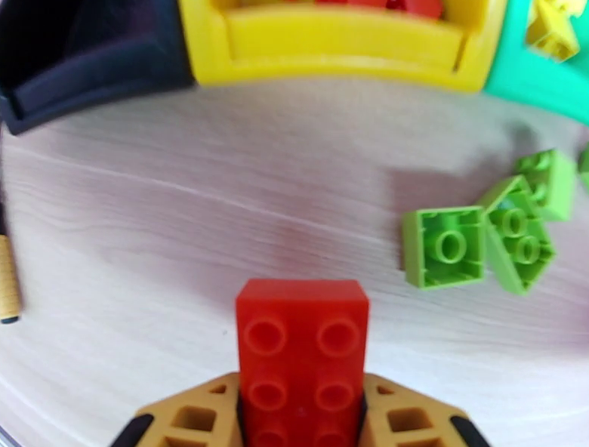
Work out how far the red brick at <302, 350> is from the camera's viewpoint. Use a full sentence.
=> The camera is separated from the red brick at <302, 350> by 68 millimeters.
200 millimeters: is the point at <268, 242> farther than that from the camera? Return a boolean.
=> False
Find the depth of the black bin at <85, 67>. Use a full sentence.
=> Seen from the camera, the black bin at <85, 67> lies at a depth of 98 millimeters.
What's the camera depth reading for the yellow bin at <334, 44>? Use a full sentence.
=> The estimated depth of the yellow bin at <334, 44> from the camera is 101 millimeters.
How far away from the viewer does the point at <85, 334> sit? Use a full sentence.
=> The point at <85, 334> lies at roughly 138 millimeters from the camera.
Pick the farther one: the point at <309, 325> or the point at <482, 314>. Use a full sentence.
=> Looking at the point at <309, 325> and the point at <482, 314>, the one further back is the point at <482, 314>.
